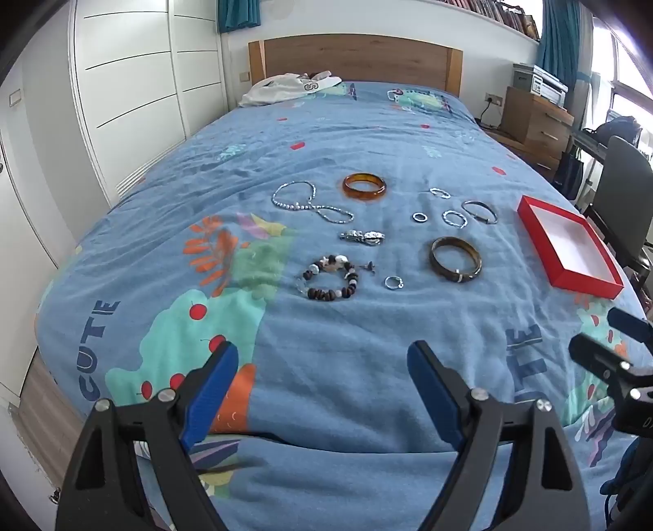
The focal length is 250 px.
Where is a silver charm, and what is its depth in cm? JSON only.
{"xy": [370, 238], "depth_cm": 32.5}
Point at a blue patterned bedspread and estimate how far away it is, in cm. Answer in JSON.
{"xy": [196, 260], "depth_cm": 31.1}
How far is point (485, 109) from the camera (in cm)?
136.0
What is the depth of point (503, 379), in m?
0.19
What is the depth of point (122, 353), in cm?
21.8
